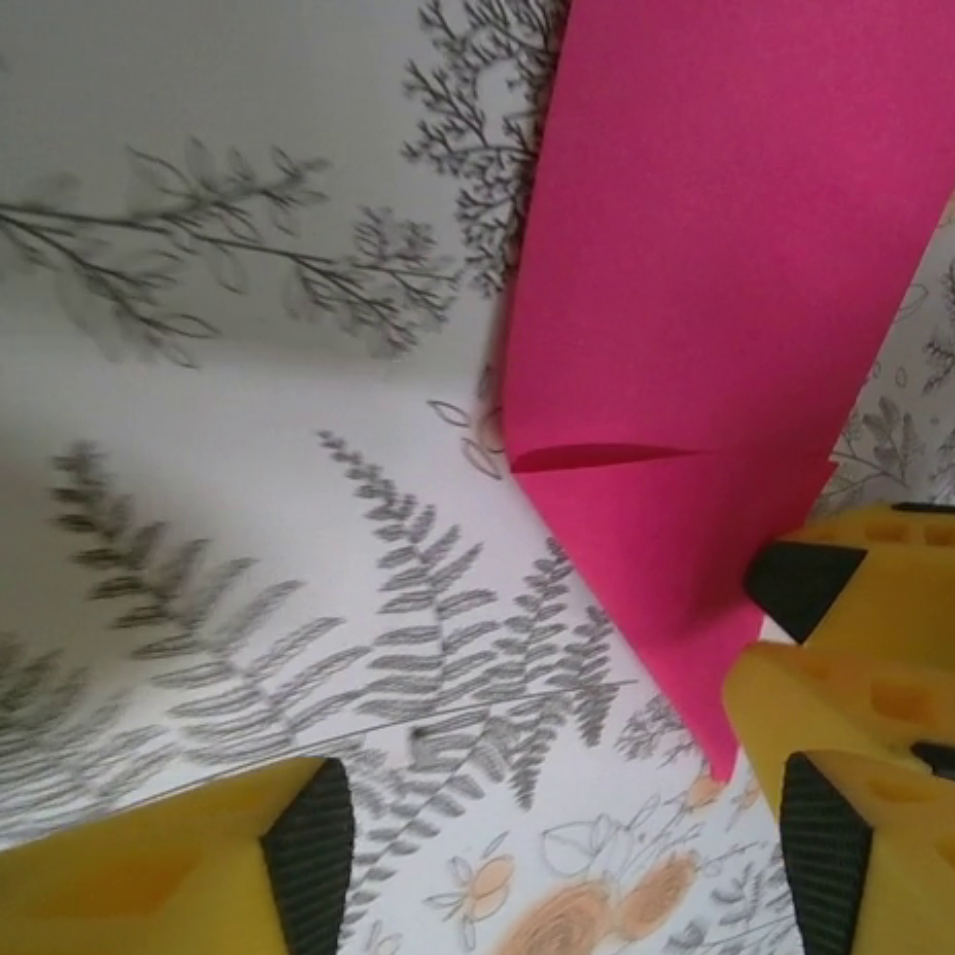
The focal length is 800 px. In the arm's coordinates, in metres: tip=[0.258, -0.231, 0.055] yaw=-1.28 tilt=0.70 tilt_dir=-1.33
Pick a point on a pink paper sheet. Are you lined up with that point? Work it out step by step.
Pink paper sheet: pixel (752, 163)
Spot straight below the gripper: (387, 625)
Error right in the image ≈ 0.070 m
Error up in the image ≈ 0.060 m
Image right, in the arm's axes = (cos(yaw), sin(yaw)) = (cos(-1.28), sin(-1.28)) = (0.287, -0.958)
Image up, in the arm's axes = (-sin(yaw), cos(yaw)) = (0.958, 0.287)
Move = error right * image right + error up * image up = 0.070 * (0.287, -0.958) + 0.060 * (0.958, 0.287) = (0.078, -0.050) m
New position = tip + move = (0.258, -0.231) + (0.078, -0.050) = (0.336, -0.281) m
Distance to move = sqrt(0.078^2 + (-0.050)^2) = 0.093 m
Lined up (within 0.02 m)? 0.093 >= 0.02, so no
